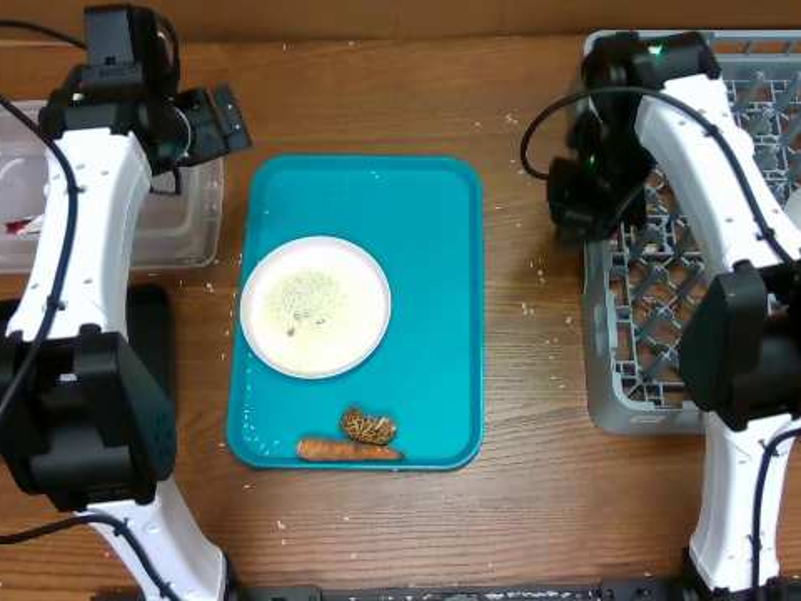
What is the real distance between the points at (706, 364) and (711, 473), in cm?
13.2
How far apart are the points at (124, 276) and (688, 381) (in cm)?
42.7
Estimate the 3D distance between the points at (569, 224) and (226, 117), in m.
0.364
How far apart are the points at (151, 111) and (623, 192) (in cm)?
43.4
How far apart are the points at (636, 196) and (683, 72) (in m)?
0.195
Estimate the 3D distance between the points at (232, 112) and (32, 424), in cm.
40.5
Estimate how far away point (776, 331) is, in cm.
55.2
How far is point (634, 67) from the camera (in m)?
0.613
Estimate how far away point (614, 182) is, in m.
0.727
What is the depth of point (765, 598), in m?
0.667
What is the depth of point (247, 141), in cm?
77.3
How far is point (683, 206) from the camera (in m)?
0.593
